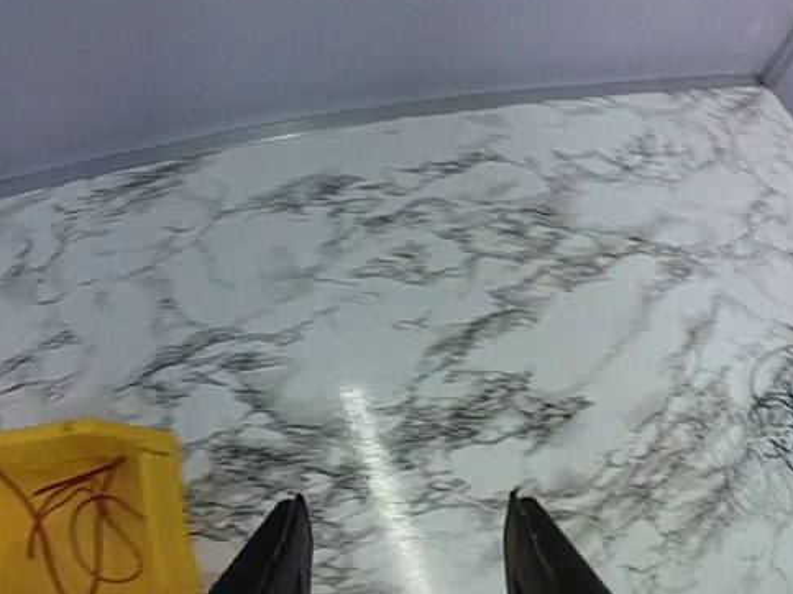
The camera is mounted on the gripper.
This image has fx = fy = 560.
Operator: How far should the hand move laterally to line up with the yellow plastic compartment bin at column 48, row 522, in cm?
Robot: Looks like 24.9 centimetres left.
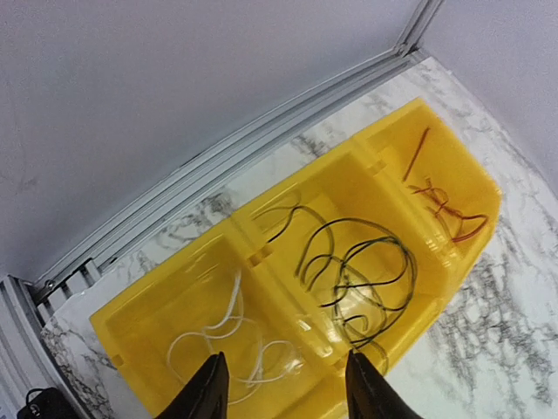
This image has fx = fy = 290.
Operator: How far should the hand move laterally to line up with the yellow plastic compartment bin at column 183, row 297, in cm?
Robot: Looks like 8.9 centimetres left.
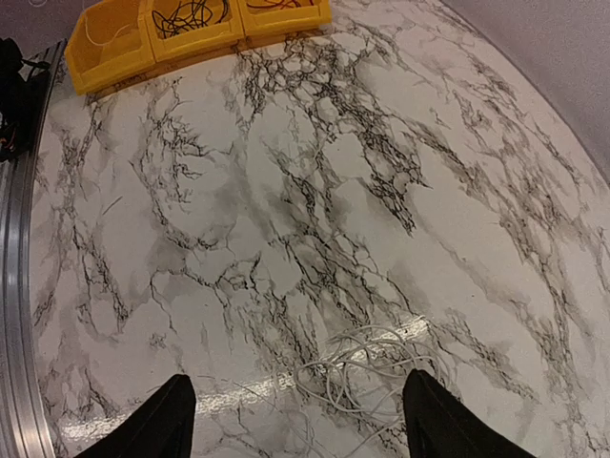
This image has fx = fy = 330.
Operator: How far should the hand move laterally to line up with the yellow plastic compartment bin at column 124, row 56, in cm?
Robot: Looks like 22.3 centimetres left.
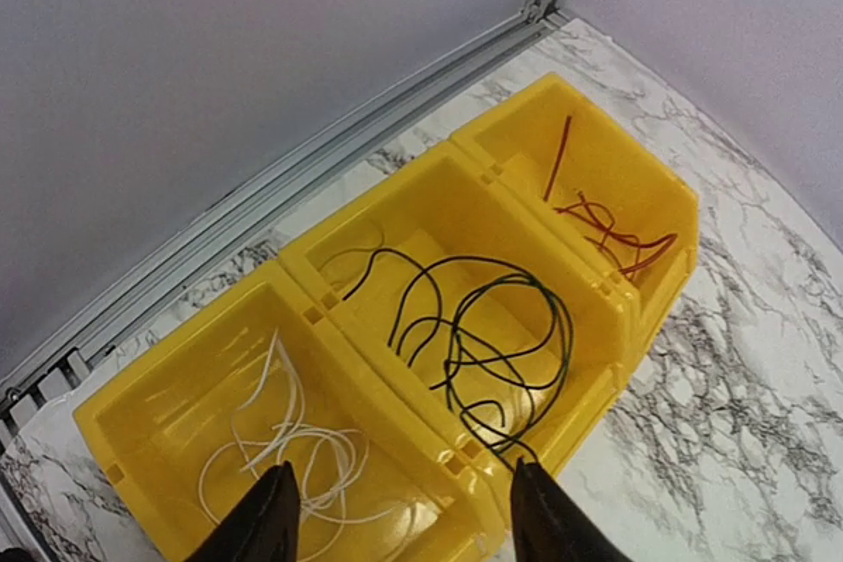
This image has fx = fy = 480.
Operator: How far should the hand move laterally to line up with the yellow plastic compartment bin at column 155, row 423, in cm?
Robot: Looks like 13.1 centimetres left.
